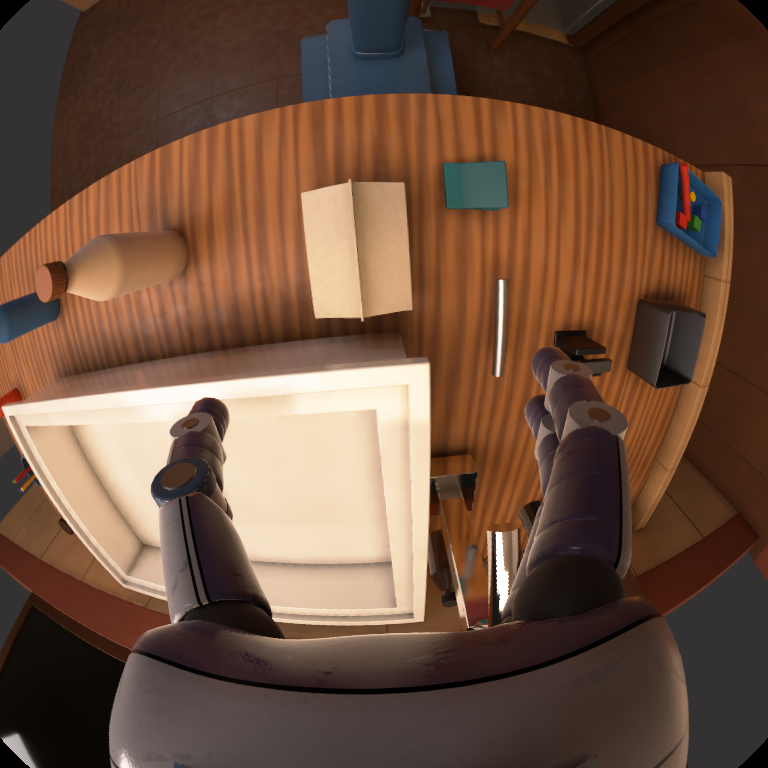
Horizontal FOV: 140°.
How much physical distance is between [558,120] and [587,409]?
1.516 feet

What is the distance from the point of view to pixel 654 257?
0.357m

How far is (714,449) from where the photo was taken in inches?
24.77

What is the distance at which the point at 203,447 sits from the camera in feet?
0.301

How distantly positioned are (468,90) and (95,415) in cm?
153.9

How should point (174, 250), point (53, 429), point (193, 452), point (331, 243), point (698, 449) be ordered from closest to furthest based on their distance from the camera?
1. point (193, 452)
2. point (331, 243)
3. point (174, 250)
4. point (53, 429)
5. point (698, 449)

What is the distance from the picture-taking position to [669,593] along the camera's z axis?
39.5 centimetres

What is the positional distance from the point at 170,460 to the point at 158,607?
82.2cm

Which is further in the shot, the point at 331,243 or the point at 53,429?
the point at 53,429

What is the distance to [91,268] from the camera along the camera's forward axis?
0.189 meters

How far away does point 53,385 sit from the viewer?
0.369 m

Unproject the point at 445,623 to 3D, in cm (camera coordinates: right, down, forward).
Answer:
(12.5, 48.7, 50.3)

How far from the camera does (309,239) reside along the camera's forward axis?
27.4cm

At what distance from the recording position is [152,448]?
1.456 ft

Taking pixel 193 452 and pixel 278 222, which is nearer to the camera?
pixel 193 452

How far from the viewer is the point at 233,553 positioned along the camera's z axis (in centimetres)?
5.6

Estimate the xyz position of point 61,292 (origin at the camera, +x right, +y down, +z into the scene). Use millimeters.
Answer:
(-283, -80, 163)

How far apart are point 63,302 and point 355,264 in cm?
56.8

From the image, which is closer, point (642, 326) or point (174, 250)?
point (174, 250)

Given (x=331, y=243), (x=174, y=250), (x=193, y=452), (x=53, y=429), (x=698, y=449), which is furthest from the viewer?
(x=698, y=449)

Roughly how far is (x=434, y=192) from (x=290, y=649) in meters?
0.410

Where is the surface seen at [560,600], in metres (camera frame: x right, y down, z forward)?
(0.024, 0.030, 0.031)

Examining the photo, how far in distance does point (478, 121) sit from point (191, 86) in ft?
4.794
